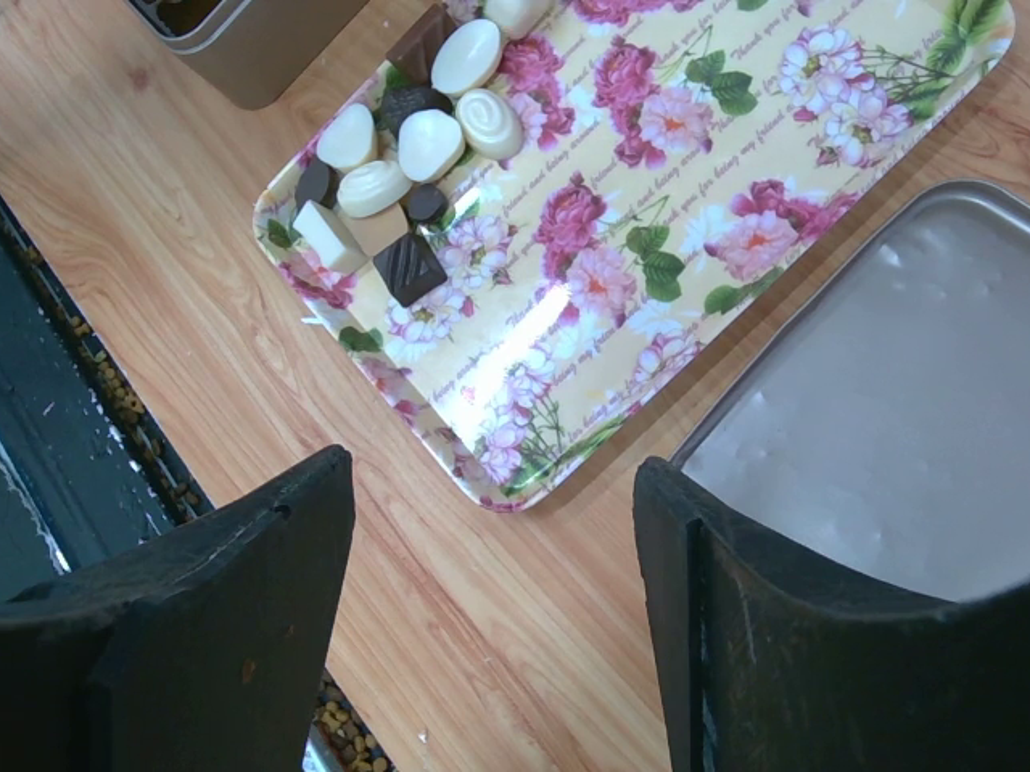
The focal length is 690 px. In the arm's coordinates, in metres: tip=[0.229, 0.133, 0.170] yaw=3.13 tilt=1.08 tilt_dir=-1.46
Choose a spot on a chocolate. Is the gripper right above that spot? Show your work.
Chocolate: pixel (409, 269)
Going straight down, the gripper lands at: (593, 490)
Error right in the picture ≈ -0.080 m
Error up in the picture ≈ 0.101 m
Picture right, in the arm's axes = (cos(yaw), sin(yaw)) = (cos(3.13), sin(3.13)) = (-1.000, 0.012)
Picture up, in the arm's axes = (-sin(yaw), cos(yaw)) = (-0.012, -1.000)
Move = error right × picture right + error up × picture up = -0.080 × (-1.000, 0.012) + 0.101 × (-0.012, -1.000) = (0.079, -0.102) m
Goal = tip + move = (0.229, 0.133) + (0.079, -0.102) = (0.308, 0.031) m
Distance to move = √(0.079² + (-0.102)²) = 0.129 m
Lined up (within 0.02 m)? 0.129 ≥ 0.02, so no
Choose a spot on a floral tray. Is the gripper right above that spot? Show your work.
Floral tray: pixel (723, 113)
Going straight down, the gripper lands at: (593, 490)
Error right in the picture ≈ 0.063 m
Error up in the picture ≈ 0.164 m
Picture right, in the arm's axes = (cos(yaw), sin(yaw)) = (cos(3.13), sin(3.13)) = (-1.000, 0.012)
Picture up, in the arm's axes = (-sin(yaw), cos(yaw)) = (-0.012, -1.000)
Move = error right × picture right + error up × picture up = 0.063 × (-1.000, 0.012) + 0.164 × (-0.012, -1.000) = (-0.065, -0.163) m
Goal = tip + move = (0.229, 0.133) + (-0.065, -0.163) = (0.164, -0.030) m
Distance to move = √((-0.065)² + (-0.163)²) = 0.175 m
Lined up (within 0.02 m)? 0.175 ≥ 0.02, so no
